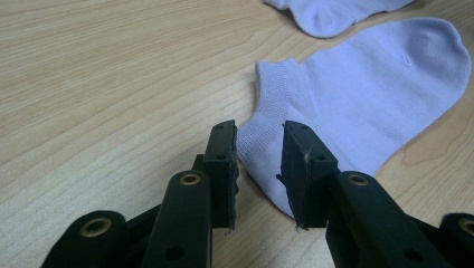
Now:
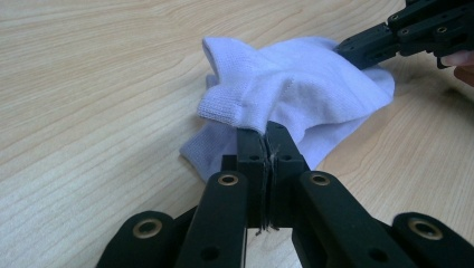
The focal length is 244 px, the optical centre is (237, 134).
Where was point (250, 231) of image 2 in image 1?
hidden
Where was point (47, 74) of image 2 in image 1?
[129, 47]
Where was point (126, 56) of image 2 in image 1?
[199, 31]
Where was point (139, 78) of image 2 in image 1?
[212, 53]
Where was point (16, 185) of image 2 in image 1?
[110, 147]
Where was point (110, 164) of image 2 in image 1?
[190, 133]
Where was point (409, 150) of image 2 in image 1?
out of view
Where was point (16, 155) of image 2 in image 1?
[108, 120]
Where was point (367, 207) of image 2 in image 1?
[457, 197]
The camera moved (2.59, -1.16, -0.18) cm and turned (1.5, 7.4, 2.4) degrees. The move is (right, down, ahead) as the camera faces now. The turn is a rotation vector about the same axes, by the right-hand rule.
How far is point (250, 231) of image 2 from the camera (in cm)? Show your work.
Match in image 1: hidden, so can't triangulate
Depth: about 12.9 cm
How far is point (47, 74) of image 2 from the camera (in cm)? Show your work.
Match in image 1: (129, 47)
Lens distortion: small
Corrected for the turn = (129, 47) rotated by (-1.5, -7.4, -2.4) degrees = (86, 54)
Disparity in x = 86 - 47 = 39 px
Pixels from centre = 86 - 237 = -151 px
Depth = (focal length * move right - pixels from centre * move ahead) / disparity = (244 * 2.59 - (-151) * (-0.18)) / 39 = (631.96 - 27.18) / 39 = 604.78 / 39 = 15.5 cm
